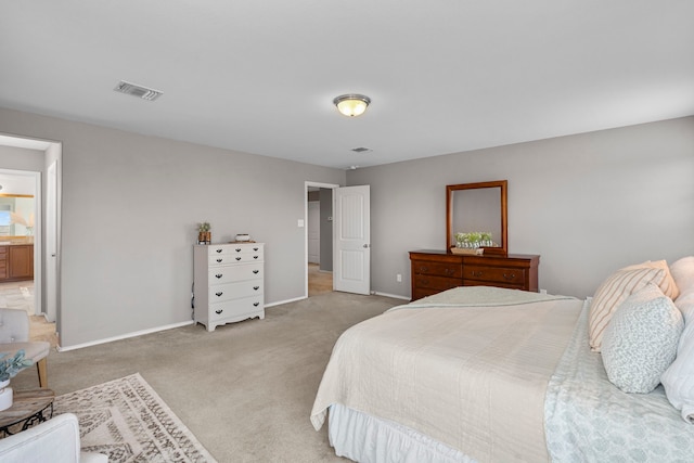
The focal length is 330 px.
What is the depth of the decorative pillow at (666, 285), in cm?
177.4
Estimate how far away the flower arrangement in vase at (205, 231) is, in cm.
442.2
